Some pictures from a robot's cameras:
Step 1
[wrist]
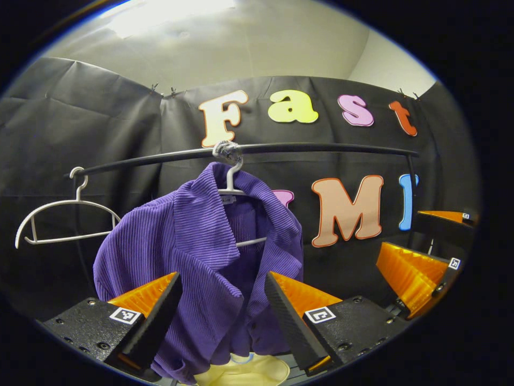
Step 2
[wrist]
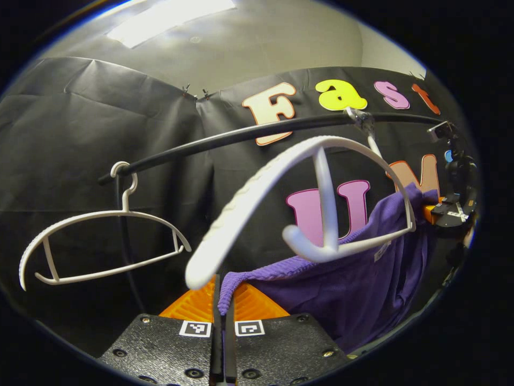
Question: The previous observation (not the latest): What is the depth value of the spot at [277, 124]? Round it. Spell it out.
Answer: sixty-nine centimetres

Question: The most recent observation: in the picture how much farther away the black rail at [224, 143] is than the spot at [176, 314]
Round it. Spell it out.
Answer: thirteen centimetres

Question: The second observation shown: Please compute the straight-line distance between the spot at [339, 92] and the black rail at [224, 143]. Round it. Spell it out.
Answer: seventy-four centimetres

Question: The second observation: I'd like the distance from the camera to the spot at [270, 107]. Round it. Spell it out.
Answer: sixty-nine centimetres

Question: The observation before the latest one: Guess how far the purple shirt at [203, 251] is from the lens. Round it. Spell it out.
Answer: eighteen centimetres

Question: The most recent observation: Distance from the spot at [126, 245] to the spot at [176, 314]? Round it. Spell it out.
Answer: twenty centimetres

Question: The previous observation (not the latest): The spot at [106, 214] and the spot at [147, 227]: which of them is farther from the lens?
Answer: the spot at [106, 214]

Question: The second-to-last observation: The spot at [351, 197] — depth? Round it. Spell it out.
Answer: fifty-nine centimetres

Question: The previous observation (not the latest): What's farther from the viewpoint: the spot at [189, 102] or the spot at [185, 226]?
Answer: the spot at [189, 102]

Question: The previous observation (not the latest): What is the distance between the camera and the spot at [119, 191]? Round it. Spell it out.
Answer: fifty-one centimetres

